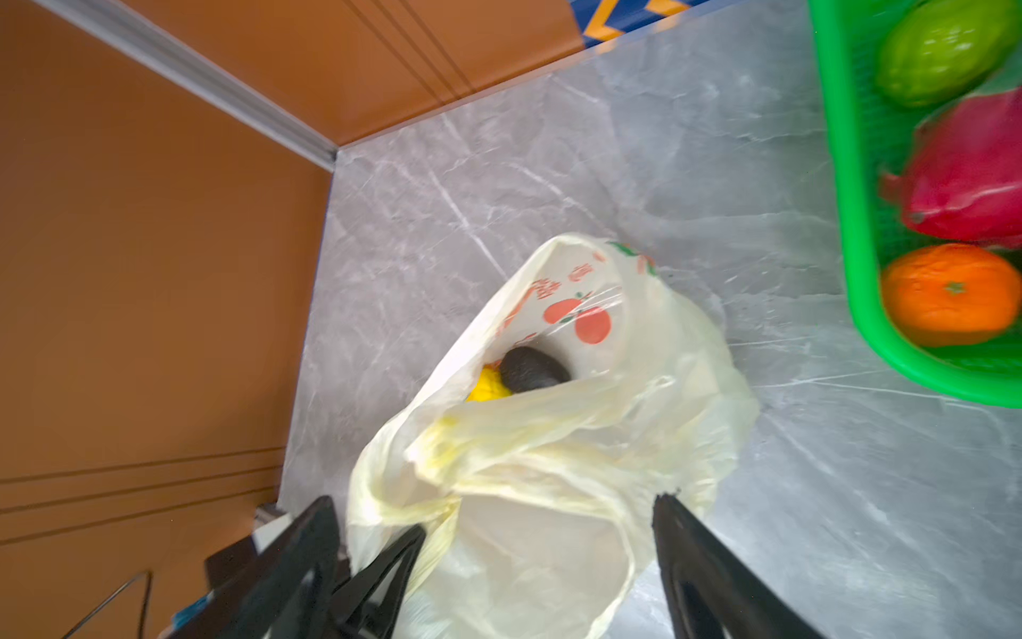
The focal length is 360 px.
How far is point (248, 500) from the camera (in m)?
0.703
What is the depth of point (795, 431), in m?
0.321
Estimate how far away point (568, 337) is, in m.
0.446
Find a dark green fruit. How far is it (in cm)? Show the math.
Pixel: (530, 371)
Edge pixels: (499, 373), (557, 362)
Size in pixels = sqrt((557 - 499)^2 + (373 - 362)^2) = 59 px
Actual size: about 7.0 cm
Depth = focal length * actual size / size in pixels = 360 * 7.0 / 59 = 42.7 cm
